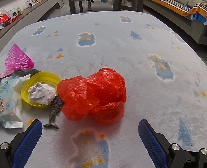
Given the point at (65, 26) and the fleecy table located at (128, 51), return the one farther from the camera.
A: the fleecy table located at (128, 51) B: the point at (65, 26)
B
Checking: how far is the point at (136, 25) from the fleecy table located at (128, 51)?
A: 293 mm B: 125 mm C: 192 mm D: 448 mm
C
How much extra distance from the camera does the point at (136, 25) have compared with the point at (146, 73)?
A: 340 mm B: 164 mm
B
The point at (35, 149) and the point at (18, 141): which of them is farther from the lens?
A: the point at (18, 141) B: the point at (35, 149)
B
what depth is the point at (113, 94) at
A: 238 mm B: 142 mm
B
